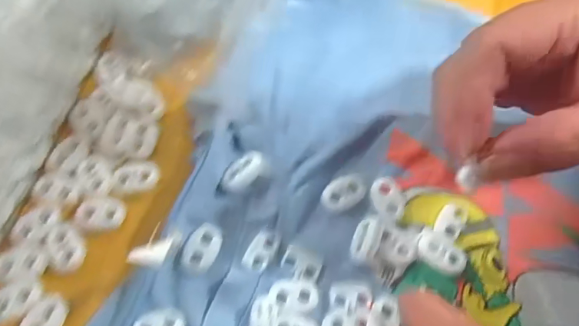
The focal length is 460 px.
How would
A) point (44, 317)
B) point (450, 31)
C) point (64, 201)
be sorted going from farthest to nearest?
point (450, 31), point (64, 201), point (44, 317)

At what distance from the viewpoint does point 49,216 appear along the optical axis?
0.215 meters

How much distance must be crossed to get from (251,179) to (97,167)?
0.076 m

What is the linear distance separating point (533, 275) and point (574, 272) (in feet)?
0.063

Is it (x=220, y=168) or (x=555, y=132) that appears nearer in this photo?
(x=555, y=132)

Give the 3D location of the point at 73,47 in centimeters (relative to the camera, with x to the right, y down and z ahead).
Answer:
(-10.7, -5.7, 22.6)

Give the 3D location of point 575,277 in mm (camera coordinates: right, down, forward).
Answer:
(134, 53, 214)

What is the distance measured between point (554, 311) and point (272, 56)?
0.189 meters

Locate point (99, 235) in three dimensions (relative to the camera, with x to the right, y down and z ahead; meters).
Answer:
(-0.089, 0.034, 0.214)

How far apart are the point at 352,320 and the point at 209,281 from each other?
0.217 feet

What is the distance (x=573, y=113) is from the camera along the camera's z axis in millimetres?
166

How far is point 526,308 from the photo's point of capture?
0.684ft

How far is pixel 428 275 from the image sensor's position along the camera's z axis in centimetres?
21.2

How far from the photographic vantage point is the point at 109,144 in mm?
230

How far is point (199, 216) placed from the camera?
8.53 inches

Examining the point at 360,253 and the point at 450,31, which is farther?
the point at 450,31

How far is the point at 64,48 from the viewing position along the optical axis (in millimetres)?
222

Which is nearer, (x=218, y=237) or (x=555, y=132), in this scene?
(x=555, y=132)

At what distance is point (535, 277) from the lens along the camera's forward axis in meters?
0.214

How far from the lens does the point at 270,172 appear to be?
0.739 feet

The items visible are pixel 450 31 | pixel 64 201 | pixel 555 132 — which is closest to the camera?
pixel 555 132

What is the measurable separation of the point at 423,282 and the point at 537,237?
64mm

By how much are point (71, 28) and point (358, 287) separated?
0.600 ft
